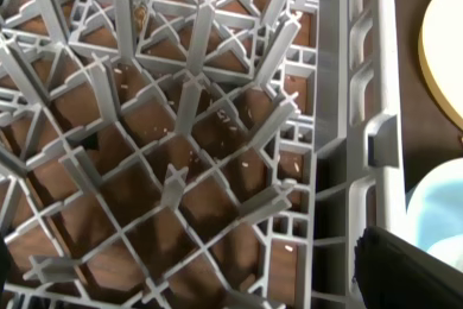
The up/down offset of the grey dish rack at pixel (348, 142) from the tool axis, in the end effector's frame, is 0.051 m down.
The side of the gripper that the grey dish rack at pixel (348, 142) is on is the right.
